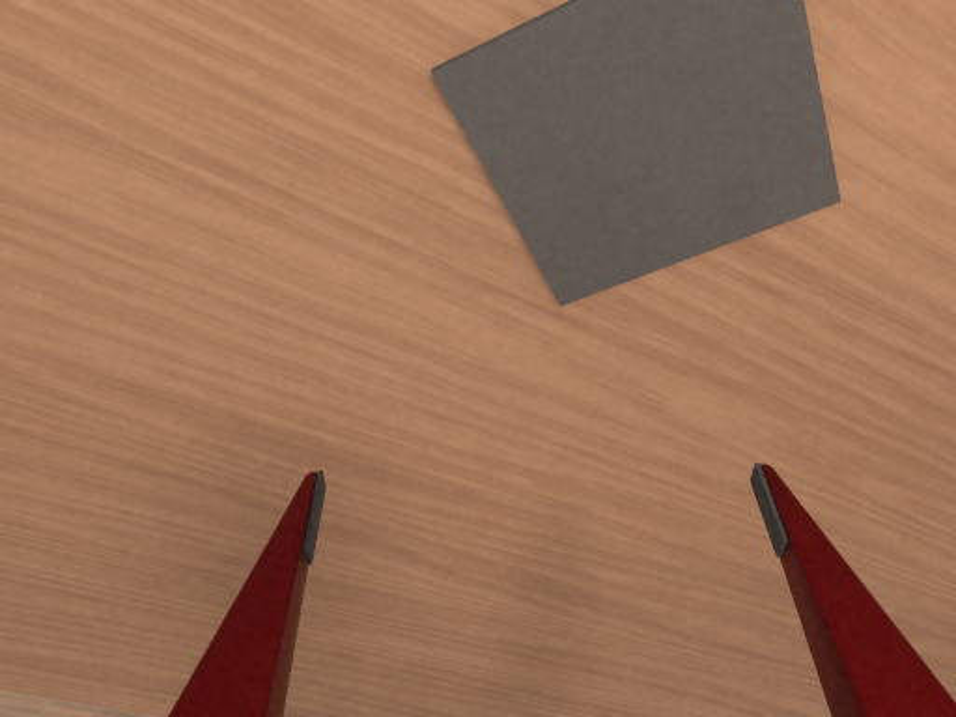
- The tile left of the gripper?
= No
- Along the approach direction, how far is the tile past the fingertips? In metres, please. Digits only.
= 0.106
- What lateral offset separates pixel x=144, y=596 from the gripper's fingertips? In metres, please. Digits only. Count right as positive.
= -0.173
